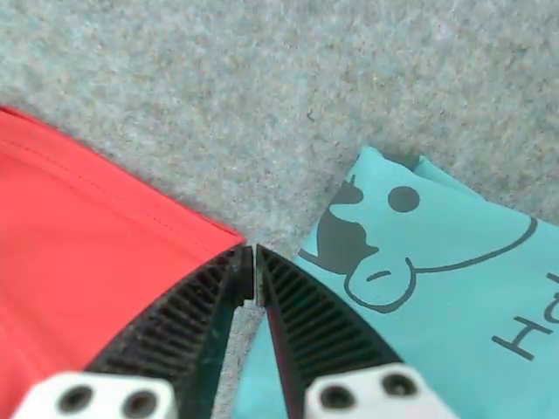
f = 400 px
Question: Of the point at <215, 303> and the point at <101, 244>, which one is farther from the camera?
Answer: point at <101, 244>

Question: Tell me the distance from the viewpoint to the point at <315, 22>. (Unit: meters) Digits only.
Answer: 0.136

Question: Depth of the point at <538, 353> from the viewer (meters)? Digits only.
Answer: 0.163

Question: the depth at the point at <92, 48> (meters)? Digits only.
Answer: 0.136

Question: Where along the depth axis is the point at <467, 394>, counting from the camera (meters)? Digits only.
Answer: 0.170

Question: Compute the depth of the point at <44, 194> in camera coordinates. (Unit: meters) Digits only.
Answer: 0.148

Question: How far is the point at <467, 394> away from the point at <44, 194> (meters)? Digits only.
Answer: 0.190

